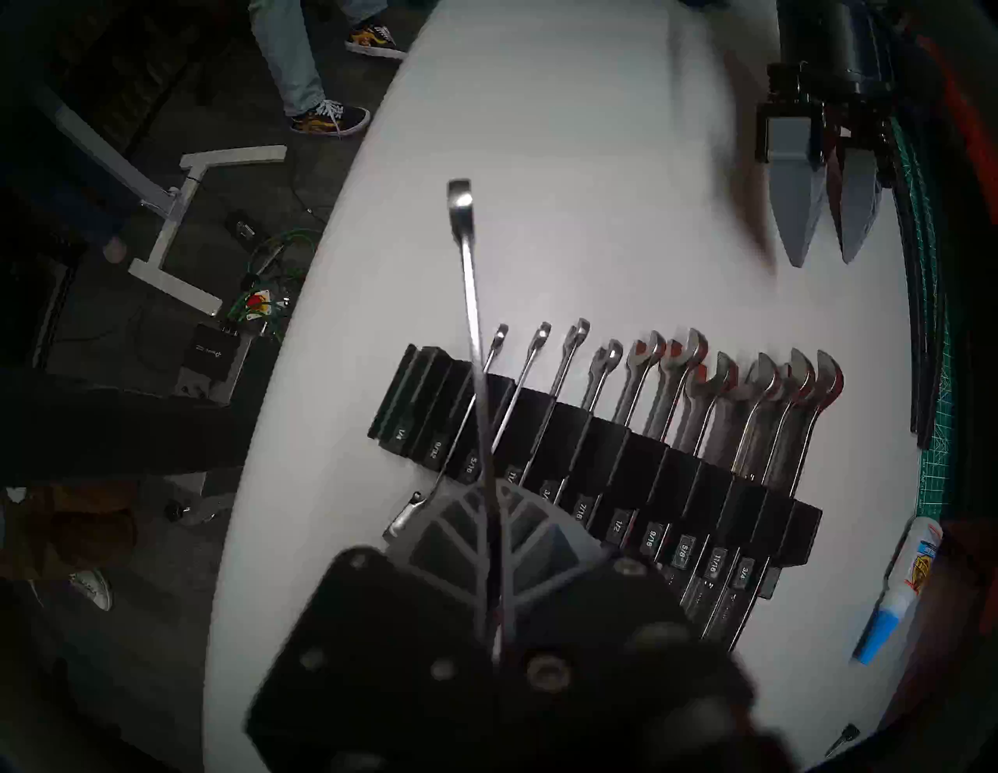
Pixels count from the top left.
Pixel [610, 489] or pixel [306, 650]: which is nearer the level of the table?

Pixel [610, 489].

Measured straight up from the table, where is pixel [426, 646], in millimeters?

About 142 mm.

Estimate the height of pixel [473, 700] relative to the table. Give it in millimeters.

About 151 mm.

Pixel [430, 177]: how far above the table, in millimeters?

About 0 mm.

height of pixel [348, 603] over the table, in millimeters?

About 135 mm.

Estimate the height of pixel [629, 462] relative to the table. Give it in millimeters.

About 37 mm.

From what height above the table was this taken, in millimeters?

About 204 mm.

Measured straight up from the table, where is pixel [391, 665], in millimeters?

About 146 mm.

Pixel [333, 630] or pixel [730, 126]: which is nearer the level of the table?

Pixel [730, 126].

